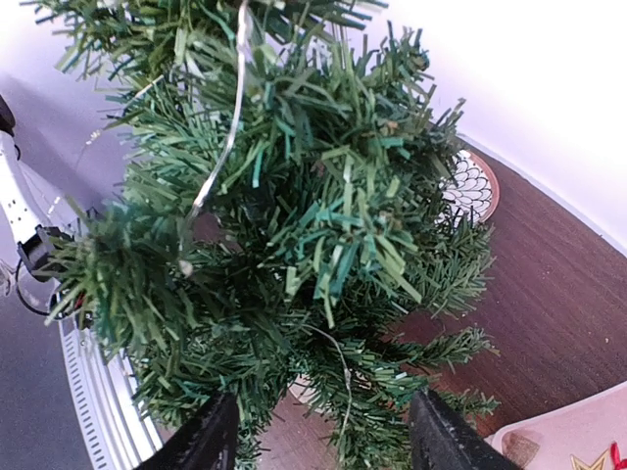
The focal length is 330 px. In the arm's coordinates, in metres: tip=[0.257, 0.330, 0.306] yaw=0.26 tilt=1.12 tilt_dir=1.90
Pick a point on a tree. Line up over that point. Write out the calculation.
Tree: at (340, 239)
Spot straight below the gripper: (343, 433)
Error right in the picture ≈ 0.010 m
Error up in the picture ≈ 0.030 m
Picture right, in the arm's axes = (cos(yaw), sin(yaw)) = (cos(0.26), sin(0.26)) = (0.966, 0.257)
Picture up, in the arm's axes = (-sin(yaw), cos(yaw)) = (-0.257, 0.966)
Move = error right · picture right + error up · picture up = 0.010 · (0.966, 0.257) + 0.030 · (-0.257, 0.966) = (0.002, 0.032) m
New position = tip + move = (0.257, 0.330) + (0.002, 0.032) = (0.259, 0.362) m
Length of the move = √(0.002² + 0.032²) = 0.032 m
Already lined up (within 0.02 m)? 0.032 ≥ 0.02, so no
